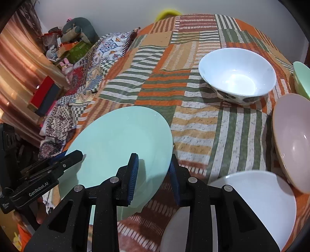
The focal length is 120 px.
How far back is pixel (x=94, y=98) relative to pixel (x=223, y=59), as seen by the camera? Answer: Roughly 0.134 m farther from the camera.
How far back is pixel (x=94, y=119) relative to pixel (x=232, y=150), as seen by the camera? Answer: Roughly 0.147 m farther from the camera.
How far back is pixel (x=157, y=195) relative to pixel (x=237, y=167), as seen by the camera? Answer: Roughly 0.045 m farther from the camera.
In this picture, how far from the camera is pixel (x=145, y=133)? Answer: Approximately 0.149 m.
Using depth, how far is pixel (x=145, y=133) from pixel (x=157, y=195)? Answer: Looks like 0.099 m.
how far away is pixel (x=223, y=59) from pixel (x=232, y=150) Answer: 0.178 m
